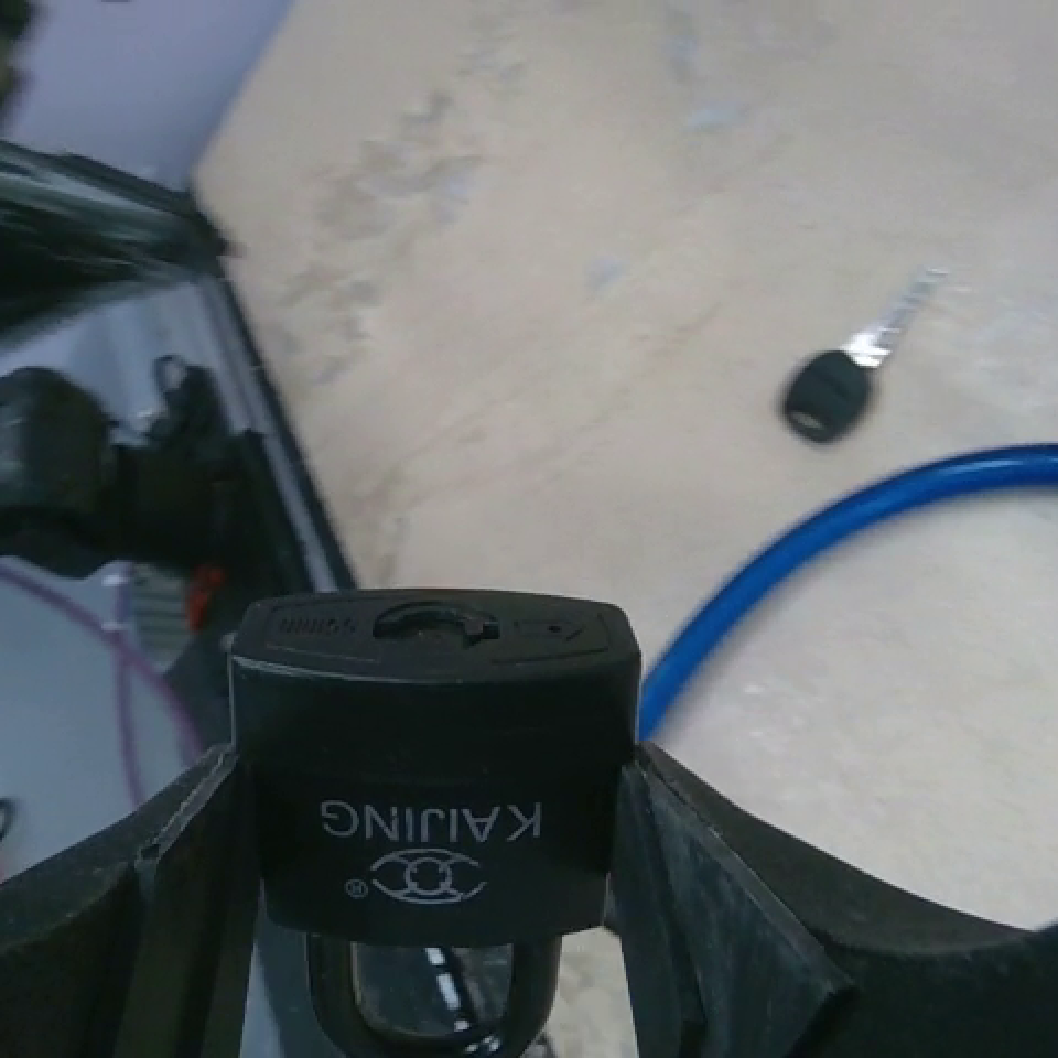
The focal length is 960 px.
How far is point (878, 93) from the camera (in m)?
0.309
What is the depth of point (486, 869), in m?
0.126
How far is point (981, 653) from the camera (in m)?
0.265
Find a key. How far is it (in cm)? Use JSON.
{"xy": [829, 391], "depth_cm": 30.1}
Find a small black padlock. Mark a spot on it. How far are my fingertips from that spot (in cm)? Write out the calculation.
Where the fingertips would meet: pixel (437, 775), depth ≈ 14.6 cm
Small black padlock: pixel (433, 704), depth ≈ 12.1 cm
Forward = object depth - fingertip depth = 12.1 - 14.6 = -2.5 cm
Right of the fingertips ≈ 0.0 cm
Down from the fingertips ≈ -1.5 cm
Straight-line distance = √(forward² + right² + down²) = √((-2.5)² + 0.0² + (-1.5)²) = 2.9 cm
